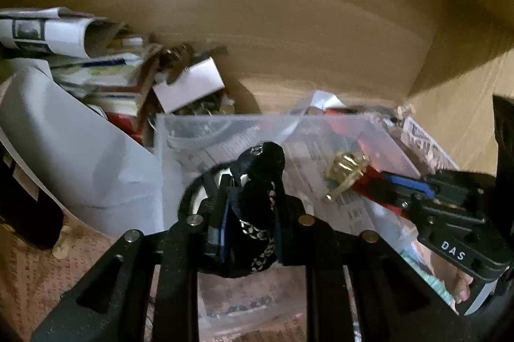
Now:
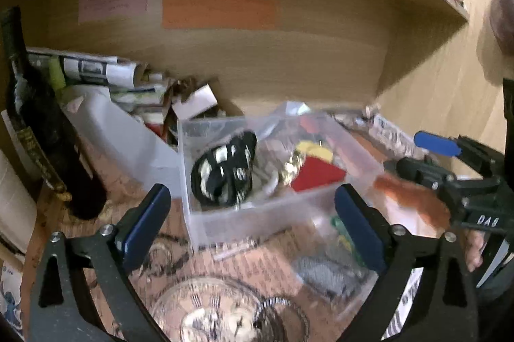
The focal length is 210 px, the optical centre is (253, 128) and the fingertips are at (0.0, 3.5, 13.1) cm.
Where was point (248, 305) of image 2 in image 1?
out of view
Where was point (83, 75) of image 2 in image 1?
[19, 43]
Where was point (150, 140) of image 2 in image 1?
[116, 141]
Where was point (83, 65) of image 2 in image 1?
[17, 27]
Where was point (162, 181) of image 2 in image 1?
[134, 206]
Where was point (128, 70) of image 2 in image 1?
[76, 29]
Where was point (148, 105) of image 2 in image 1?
[113, 88]
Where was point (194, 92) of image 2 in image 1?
[190, 67]
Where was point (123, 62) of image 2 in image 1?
[74, 17]
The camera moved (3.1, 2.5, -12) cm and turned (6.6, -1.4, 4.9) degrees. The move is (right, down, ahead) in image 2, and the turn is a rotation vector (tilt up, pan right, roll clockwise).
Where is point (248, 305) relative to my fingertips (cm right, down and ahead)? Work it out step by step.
Same point in image 1: out of view, so can't triangulate
Depth ≈ 15.5 cm
Right of the camera ≈ -0.4 cm
Down from the camera ≈ 17.9 cm
Offset = (right, down, depth) - fingertips = (-0.4, 17.9, 15.5) - (0.0, 3.5, 13.1) = (-0.4, 14.4, 2.4) cm
Would the fingertips close on that exact spot? no
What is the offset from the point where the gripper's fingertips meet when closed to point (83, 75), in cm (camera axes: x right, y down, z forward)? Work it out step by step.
Same point in image 1: (19, 43)
Lens distortion: too large to triangulate
Depth ≈ 20.5 cm
Right of the camera ≈ -22.8 cm
Down from the camera ≈ -7.0 cm
Offset = (right, down, depth) - fingertips = (-22.8, -7.0, 20.5) - (0.0, 3.5, 13.1) = (-22.8, -10.5, 7.4) cm
Would the fingertips close on that exact spot? no
